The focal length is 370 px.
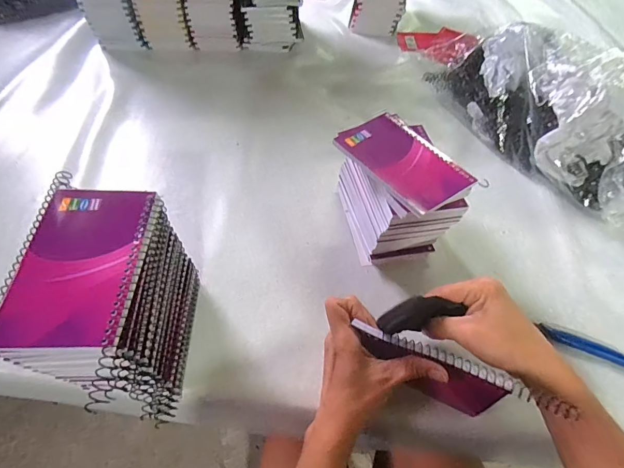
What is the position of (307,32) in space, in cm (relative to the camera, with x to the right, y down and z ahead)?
(-1.2, -40.9, 75.8)

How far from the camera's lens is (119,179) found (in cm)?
49.8

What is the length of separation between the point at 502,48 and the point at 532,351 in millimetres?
438

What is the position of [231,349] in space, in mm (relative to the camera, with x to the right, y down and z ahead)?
(-85, 120, 382)

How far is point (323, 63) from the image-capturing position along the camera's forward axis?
26.99 inches

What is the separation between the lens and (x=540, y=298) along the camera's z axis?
0.45 metres

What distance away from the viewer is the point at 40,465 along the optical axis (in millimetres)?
934

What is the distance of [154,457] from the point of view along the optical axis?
3.201 feet

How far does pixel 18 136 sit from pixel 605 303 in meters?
0.83

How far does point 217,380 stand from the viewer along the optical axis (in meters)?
0.37

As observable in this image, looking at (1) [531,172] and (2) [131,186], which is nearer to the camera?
(2) [131,186]

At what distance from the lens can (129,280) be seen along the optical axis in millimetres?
248

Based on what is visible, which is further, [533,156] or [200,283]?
[533,156]

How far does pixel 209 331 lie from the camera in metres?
0.39

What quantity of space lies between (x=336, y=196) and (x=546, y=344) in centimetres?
28.6

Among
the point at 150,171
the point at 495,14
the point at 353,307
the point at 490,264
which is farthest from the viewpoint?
the point at 495,14

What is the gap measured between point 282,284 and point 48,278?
0.798 feet

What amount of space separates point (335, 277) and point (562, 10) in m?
0.81

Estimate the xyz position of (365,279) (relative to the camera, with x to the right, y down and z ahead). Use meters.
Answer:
(0.061, 0.053, 0.443)

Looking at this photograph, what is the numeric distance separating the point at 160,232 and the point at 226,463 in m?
0.92

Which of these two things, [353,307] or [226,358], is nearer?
[353,307]

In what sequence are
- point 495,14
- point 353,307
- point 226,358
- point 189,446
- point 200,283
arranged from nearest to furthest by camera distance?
point 353,307, point 226,358, point 200,283, point 495,14, point 189,446

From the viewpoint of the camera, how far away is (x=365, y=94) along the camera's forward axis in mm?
640
